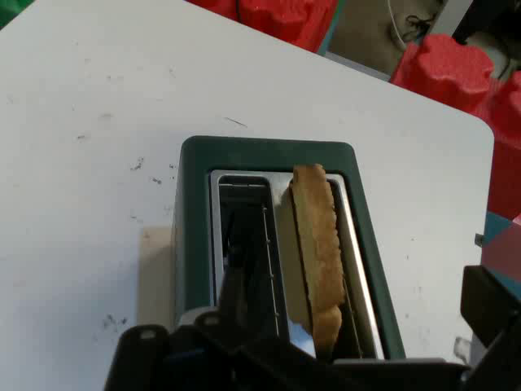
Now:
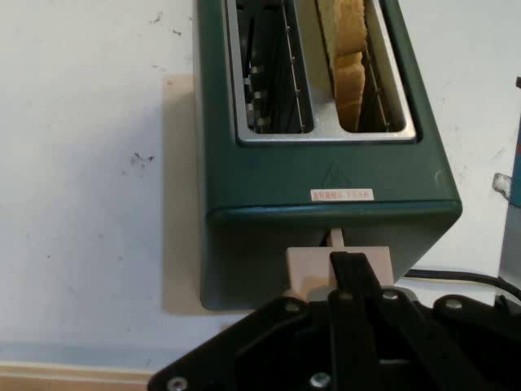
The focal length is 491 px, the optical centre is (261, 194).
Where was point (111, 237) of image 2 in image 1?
out of view
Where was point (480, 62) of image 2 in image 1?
[441, 217]
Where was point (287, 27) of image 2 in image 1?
[268, 240]
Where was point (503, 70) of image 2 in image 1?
[462, 226]
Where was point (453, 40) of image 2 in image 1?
[415, 193]
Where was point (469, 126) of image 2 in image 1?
[431, 286]
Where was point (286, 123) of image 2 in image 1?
[263, 328]
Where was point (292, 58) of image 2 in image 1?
[272, 275]
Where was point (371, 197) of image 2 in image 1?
out of view
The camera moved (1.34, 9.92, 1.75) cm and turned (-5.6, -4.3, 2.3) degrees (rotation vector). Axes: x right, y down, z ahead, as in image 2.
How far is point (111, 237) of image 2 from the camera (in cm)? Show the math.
Match in image 1: out of view, so can't triangulate
Estimated depth ≈ 37.8 cm
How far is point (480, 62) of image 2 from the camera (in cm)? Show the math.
Match in image 1: (441, 217)
Lens distortion: small
With the camera's turn undone = (441, 217) rotated by (5.6, 4.3, -2.3) degrees = (484, 161)
Shift in y = 161 − 62 = 99 px
Pixels from centre = 161 − 194 = -33 px
Depth = (focal length × move down − pixels from centre × move ahead) ÷ shift = (491 × 9.92 − (-33) × 1.75) ÷ 99 = (4870.72 − (-57.75)) ÷ 99 = 4928.47 ÷ 99 = 49.8 cm
